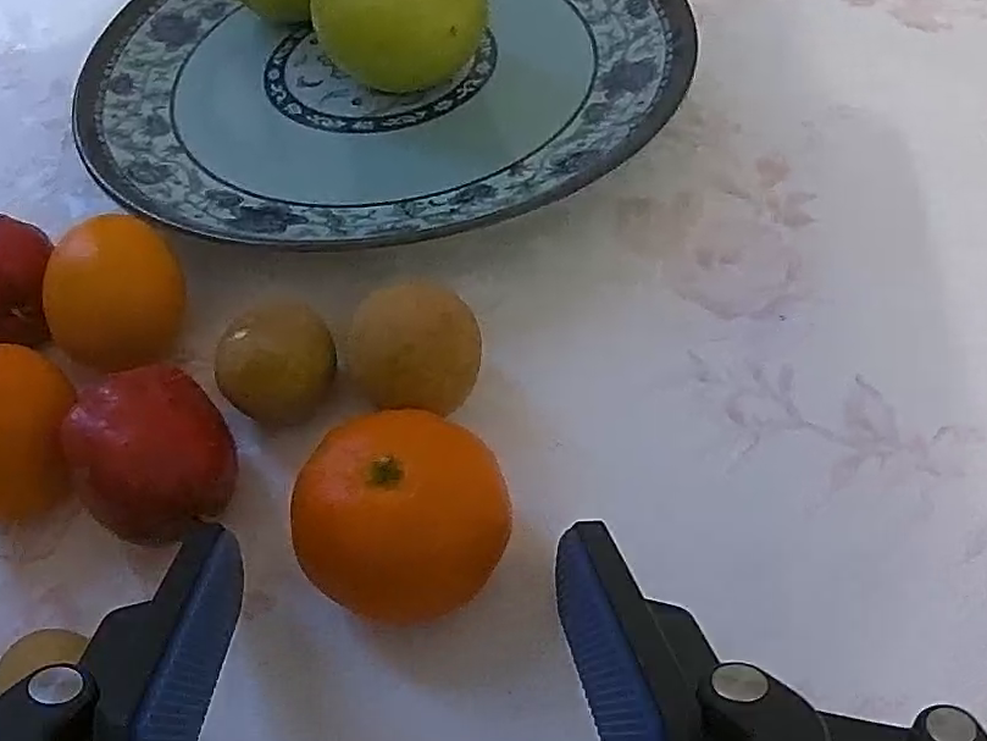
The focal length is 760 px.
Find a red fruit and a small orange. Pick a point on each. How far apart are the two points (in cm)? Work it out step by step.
Red fruit: pixel (154, 460), depth ≈ 12.3 cm
Small orange: pixel (398, 498), depth ≈ 11.2 cm
Difference in the image plane ≈ 4.2 cm
Depth difference = 12.3 − 11.2 = 1.1 cm
Total distance = √(difference in the image plane² + depth difference²) = √(4.2² + 1.1²) = 4.3 cm
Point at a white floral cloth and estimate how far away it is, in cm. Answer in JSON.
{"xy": [920, 366], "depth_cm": 13.9}
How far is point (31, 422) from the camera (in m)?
0.131
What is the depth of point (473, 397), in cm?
15.1
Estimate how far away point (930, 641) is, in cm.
10.9
